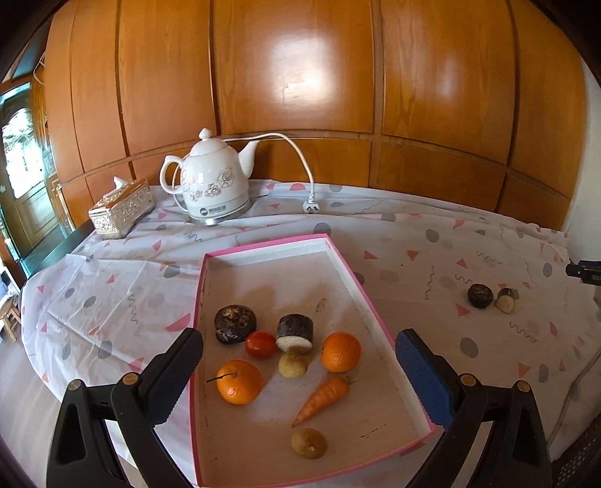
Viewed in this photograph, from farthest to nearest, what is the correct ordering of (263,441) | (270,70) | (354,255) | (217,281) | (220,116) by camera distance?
(220,116) → (270,70) → (354,255) → (217,281) → (263,441)

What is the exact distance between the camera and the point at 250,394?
0.169m

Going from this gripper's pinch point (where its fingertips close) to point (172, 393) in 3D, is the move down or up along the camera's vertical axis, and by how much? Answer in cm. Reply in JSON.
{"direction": "down", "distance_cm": 1.7}

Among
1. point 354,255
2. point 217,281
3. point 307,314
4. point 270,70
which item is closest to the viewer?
point 307,314

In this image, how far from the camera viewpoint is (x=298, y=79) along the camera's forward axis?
395mm

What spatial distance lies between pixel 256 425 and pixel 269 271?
0.211 metres

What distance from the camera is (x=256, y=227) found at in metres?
0.418

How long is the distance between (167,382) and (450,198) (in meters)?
0.646

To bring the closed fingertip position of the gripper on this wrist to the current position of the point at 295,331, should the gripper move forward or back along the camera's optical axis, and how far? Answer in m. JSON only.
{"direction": "forward", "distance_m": 0.077}

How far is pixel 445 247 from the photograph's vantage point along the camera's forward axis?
1.249ft

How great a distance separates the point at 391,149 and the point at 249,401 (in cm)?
54.3

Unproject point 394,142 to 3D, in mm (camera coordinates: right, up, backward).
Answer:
(223, 279, -452)

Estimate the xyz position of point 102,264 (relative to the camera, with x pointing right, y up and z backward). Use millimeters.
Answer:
(-426, -7, -367)

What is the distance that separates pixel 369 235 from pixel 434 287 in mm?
151

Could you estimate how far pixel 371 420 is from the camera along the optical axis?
0.533 ft

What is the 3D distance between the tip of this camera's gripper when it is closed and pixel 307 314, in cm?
13.8

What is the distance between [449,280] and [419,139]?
1.093 feet

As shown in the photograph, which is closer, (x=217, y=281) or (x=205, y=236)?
(x=217, y=281)

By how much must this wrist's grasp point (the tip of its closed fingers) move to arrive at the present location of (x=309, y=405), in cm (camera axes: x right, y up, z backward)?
(0.9, -8.8, -3.9)

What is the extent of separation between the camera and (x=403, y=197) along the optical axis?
1.629 ft

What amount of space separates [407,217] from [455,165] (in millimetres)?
230

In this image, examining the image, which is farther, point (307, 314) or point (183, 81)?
point (183, 81)

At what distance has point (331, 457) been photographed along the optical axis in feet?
0.454

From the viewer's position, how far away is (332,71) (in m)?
0.371

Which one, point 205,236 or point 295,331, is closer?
point 295,331

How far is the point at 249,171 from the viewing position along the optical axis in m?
0.466

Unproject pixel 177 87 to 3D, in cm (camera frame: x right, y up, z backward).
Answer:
(-32.6, 47.0, -42.2)
